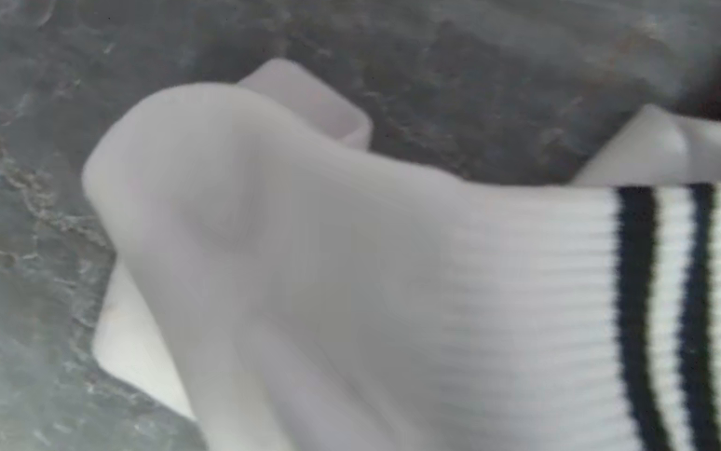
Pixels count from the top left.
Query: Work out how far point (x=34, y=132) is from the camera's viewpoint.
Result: 144 millimeters
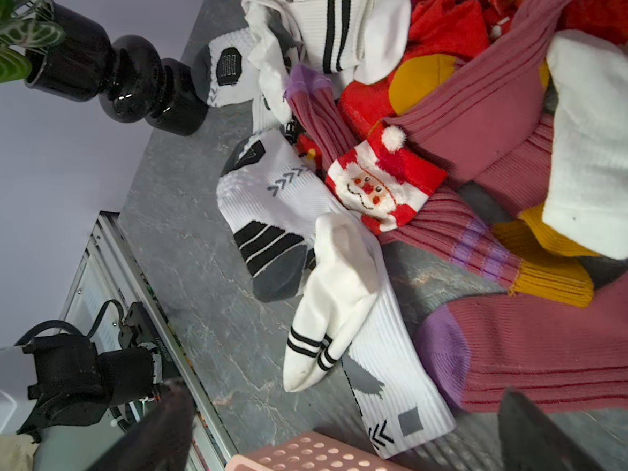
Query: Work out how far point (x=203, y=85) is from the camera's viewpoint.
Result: 481 millimeters
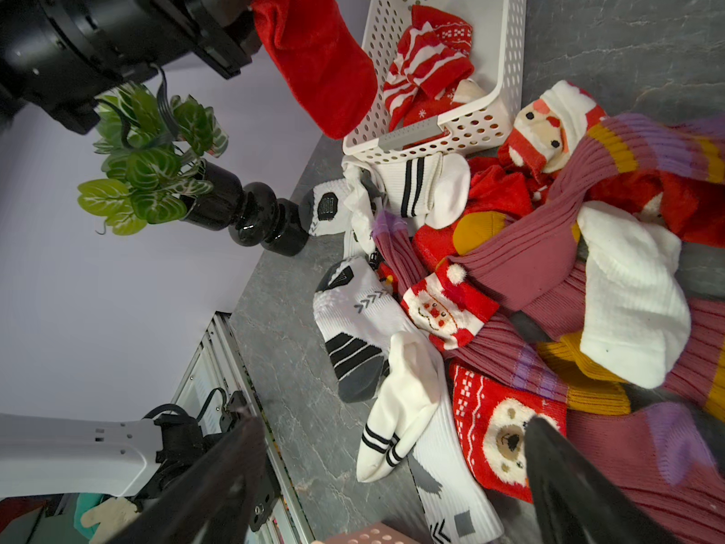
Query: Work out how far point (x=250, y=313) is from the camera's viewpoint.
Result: 627 millimeters
